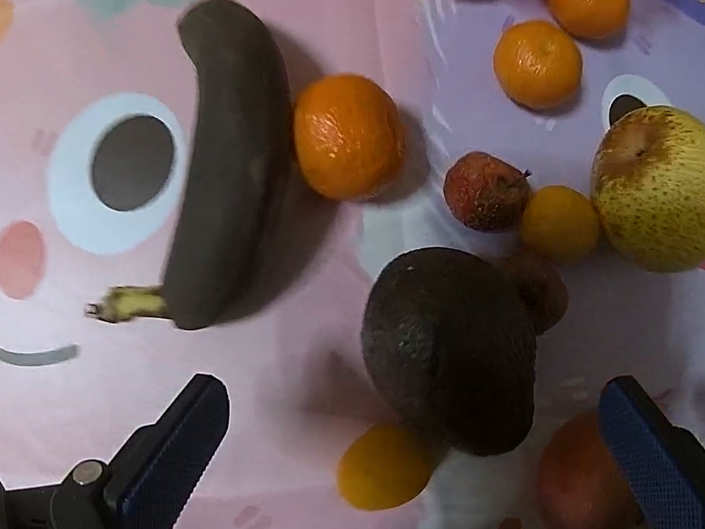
Size comparison in the real world: which is bigger, the dark avocado seen at [448, 333] or the brownish small fruit seen at [484, 190]?

the dark avocado

Relative to the cartoon-print cloth seen at [73, 106], tell me if the dark elongated fruit seen at [241, 144] is right or left in the image.

right

Looking at the picture, is the cartoon-print cloth seen at [73, 106] down or up from the dark avocado seen at [448, 333]? Just say which.

up

To place the dark elongated fruit seen at [241, 144] at the brownish small fruit seen at [484, 190], which direction across the image would it travel, left or right?

right

